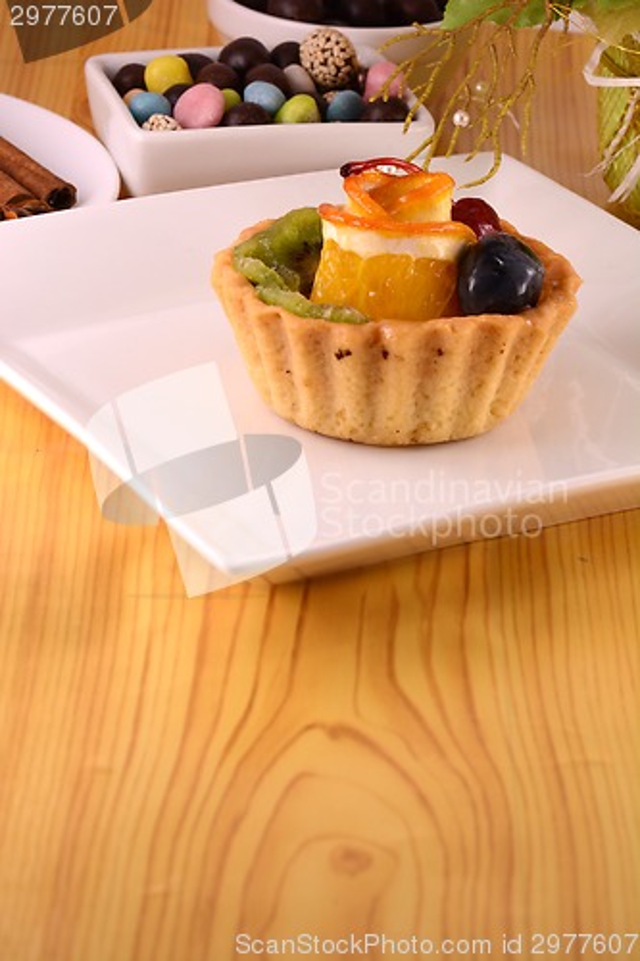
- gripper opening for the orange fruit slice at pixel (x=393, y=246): 1.4 inches
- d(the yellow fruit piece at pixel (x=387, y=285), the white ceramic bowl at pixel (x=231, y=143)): 5.6 inches
